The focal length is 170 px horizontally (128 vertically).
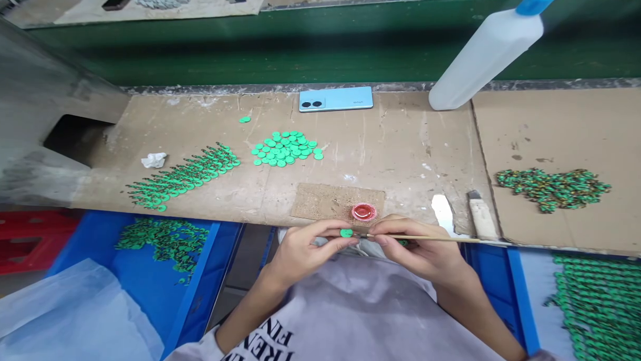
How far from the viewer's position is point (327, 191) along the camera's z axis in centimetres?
31.5

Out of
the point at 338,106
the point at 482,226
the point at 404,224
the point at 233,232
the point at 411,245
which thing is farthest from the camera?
the point at 233,232

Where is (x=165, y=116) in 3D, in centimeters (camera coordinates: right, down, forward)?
(-38.6, -20.8, 40.6)

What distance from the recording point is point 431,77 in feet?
1.290

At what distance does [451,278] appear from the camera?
176 mm

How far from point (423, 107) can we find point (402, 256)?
0.385m

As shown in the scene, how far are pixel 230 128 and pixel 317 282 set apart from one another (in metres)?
0.461

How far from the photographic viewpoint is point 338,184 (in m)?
0.320

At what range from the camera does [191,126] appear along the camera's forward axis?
39.2 centimetres

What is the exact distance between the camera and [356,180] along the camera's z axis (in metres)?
0.321

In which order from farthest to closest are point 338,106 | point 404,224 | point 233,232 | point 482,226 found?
point 233,232 > point 338,106 > point 482,226 > point 404,224

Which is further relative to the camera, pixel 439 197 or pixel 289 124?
pixel 289 124

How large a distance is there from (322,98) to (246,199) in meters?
0.332

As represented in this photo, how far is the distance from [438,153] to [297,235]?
32.6 cm

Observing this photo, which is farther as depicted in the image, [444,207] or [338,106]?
[338,106]

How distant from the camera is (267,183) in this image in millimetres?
332

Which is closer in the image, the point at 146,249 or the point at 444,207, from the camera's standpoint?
the point at 444,207

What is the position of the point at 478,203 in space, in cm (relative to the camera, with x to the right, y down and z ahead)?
(26.5, 5.0, 28.8)

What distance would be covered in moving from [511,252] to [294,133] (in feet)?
1.891

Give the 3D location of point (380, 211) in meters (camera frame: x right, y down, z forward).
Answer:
(0.106, 0.073, 0.299)

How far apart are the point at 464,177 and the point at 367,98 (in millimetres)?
283

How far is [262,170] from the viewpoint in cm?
34.1

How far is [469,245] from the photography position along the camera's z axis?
47.1 cm
